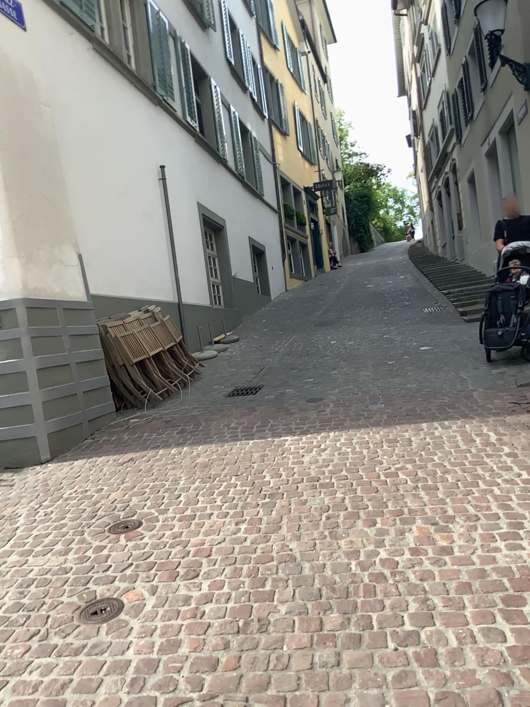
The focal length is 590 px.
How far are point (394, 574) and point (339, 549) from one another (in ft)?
1.07

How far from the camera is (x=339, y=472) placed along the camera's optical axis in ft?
12.2

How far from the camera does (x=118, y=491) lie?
12.4 ft

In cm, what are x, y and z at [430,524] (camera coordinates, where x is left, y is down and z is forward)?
(-83, 89, 291)

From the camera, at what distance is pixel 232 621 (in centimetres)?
232

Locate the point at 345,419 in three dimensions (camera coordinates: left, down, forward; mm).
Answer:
(-675, 614, 4883)

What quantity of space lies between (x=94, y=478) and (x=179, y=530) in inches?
46.8

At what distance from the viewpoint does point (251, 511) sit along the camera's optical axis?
10.8ft

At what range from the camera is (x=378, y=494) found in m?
3.34

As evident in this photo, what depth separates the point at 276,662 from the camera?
2061 mm

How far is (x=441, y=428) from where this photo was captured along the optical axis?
172 inches

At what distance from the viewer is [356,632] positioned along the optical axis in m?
2.17

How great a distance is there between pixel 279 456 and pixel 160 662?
83.0 inches

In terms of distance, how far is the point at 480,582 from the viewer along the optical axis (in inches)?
94.3

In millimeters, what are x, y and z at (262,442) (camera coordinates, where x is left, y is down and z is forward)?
(12, 734, 4496)

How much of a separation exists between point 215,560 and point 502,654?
4.33 ft
